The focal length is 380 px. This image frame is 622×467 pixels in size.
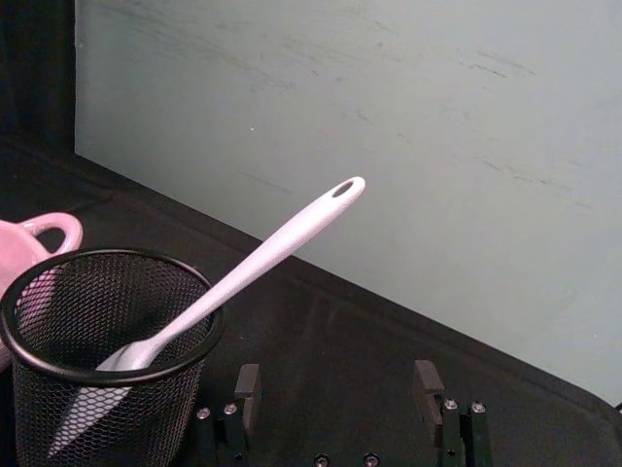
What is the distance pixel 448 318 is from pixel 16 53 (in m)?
0.998

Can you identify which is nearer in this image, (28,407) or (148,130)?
(28,407)

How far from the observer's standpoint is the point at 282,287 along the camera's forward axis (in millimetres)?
394

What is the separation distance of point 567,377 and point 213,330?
82.6 centimetres

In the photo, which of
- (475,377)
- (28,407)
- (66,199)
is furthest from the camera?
(66,199)

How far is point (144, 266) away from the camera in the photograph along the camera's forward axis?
0.688ft

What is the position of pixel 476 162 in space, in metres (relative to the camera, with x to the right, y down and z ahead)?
(0.282, -0.121, 0.646)

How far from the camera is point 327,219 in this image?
18.2 centimetres

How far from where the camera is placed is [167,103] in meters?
0.779

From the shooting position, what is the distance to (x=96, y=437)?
0.159 metres

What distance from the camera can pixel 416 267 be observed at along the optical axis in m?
0.750

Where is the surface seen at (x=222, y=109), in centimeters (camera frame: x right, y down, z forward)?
(-17.3, -24.4, 74.8)

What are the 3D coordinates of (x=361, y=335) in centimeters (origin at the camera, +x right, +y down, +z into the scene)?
(5.0, 10.0, 37.7)

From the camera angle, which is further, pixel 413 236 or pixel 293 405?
pixel 413 236

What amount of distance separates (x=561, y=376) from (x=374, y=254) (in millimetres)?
439

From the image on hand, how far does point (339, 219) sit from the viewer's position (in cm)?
76.1

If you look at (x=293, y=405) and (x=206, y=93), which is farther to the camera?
(x=206, y=93)

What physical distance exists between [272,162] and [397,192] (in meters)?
0.250

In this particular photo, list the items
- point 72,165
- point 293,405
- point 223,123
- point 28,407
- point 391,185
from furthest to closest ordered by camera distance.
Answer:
1. point 223,123
2. point 391,185
3. point 72,165
4. point 293,405
5. point 28,407

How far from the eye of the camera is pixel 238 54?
70.0 cm

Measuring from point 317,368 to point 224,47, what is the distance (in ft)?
2.016

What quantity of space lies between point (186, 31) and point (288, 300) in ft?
1.946

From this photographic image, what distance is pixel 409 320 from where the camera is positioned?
414mm
